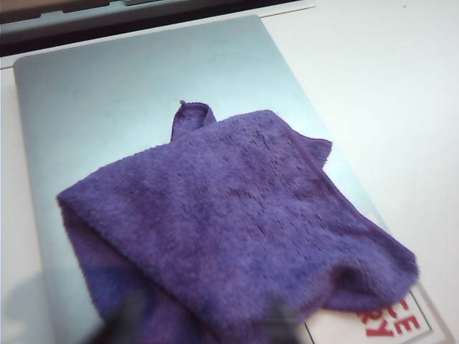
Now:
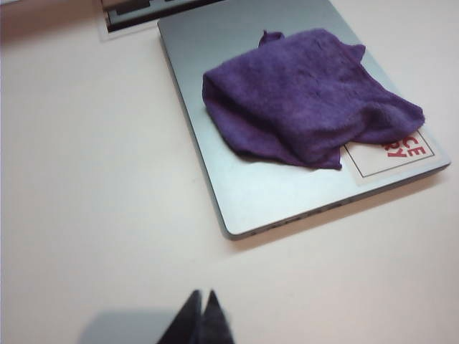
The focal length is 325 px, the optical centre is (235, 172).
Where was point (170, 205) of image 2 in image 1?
out of view
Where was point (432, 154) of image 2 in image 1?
[429, 330]
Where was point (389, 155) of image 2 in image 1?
[368, 333]
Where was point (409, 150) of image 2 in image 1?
[397, 323]
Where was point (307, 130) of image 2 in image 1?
[241, 321]
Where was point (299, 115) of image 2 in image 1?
[228, 288]
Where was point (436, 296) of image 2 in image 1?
out of view
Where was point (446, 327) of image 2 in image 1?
out of view
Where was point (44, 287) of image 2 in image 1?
out of view
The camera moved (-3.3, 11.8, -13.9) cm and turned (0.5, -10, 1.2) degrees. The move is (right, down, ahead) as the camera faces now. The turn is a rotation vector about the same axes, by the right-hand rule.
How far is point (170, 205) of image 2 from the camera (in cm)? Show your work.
Match in image 1: out of view, so can't triangulate
Depth ≈ 33.9 cm
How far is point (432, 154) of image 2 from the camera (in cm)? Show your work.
Match in image 1: (429, 330)
Lens distortion: small
Without the rotation = (429, 330) rotated by (-0.5, 10, -1.2) degrees = (521, 350)
Parallax in y = 350 - 154 = 196 px
Pixels from centre = 350 - 172 = 178 px
Depth = (focal length · move down - pixels from centre · move ahead) / parallax = (325 · 11.8 - 178 · (-13.9)) / 196 = (3835 - (-2474.2)) / 196 = 6309.2 / 196 = 32.2 cm
